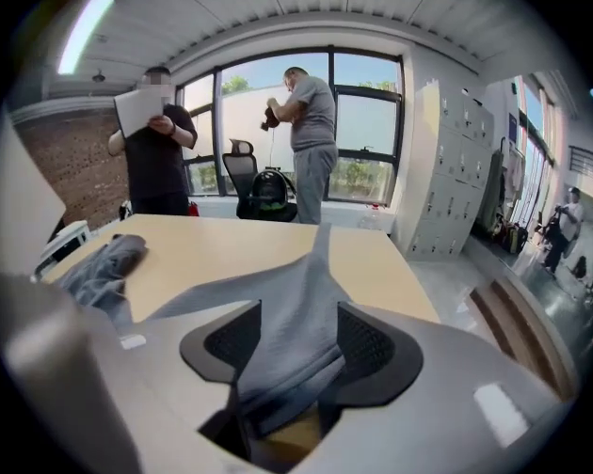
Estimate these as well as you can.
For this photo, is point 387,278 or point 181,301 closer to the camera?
point 181,301
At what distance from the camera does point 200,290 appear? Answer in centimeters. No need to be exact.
16
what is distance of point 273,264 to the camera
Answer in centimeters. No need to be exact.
21
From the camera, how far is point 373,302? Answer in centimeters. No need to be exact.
15
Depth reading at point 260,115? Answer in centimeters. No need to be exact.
151
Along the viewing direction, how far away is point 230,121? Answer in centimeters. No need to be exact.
160
